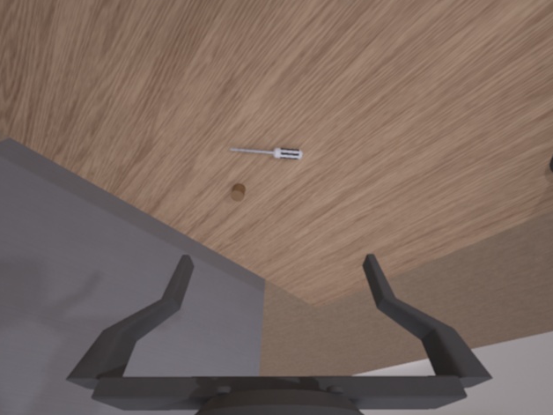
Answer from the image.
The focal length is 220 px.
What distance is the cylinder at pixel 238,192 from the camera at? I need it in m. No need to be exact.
Looks like 0.36 m.

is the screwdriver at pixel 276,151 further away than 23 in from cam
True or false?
false

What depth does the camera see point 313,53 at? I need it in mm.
Approximately 256 mm.

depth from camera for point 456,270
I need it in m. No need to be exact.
Roughly 2.03 m from the viewpoint.

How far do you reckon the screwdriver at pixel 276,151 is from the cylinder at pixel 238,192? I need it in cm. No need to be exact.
I'd say 9 cm.

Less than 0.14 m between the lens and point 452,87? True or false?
false

